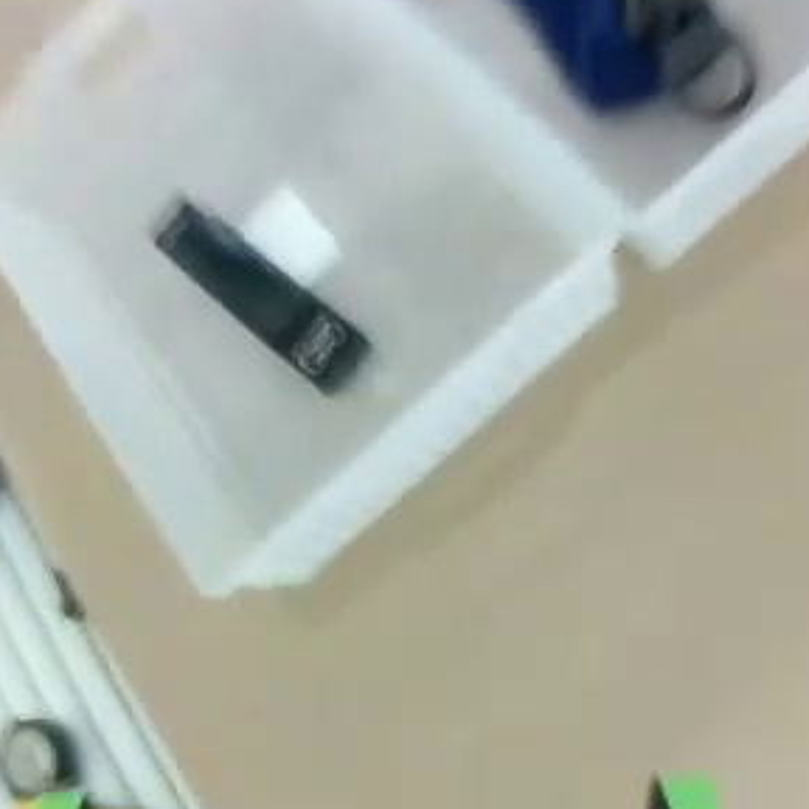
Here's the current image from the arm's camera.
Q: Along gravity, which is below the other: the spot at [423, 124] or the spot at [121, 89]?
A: spot at [423, 124]
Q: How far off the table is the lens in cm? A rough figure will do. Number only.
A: 41
